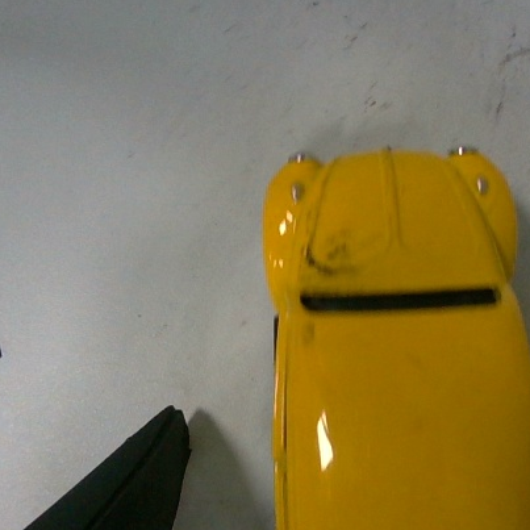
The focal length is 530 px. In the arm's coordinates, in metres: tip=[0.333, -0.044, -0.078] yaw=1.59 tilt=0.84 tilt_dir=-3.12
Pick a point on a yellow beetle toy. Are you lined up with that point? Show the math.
Yellow beetle toy: pixel (405, 409)
Where the gripper would land if lowered straight down: (378, 413)
Offset right in the picture: about 0.002 m
Offset up in the picture: about -0.001 m
Picture right, in the arm's axes = (cos(yaw), sin(yaw)) = (cos(1.59), sin(1.59)) = (-0.019, 1.000)
Picture up, in the arm's axes = (-sin(yaw), cos(yaw)) = (-1.000, -0.019)
Move = offset right * picture right + offset up * picture up = 0.002 * (-0.019, 1.000) + (-0.001) * (-1.000, -0.019) = (0.001, 0.002) m
New position = tip + move = (0.333, -0.044) + (0.001, 0.002) = (0.334, -0.042) m
Length of the move = sqrt(0.001^2 + 0.002^2) = 0.002 m
Lined up (within 0.02 m)? 0.002 < 0.02, so yes
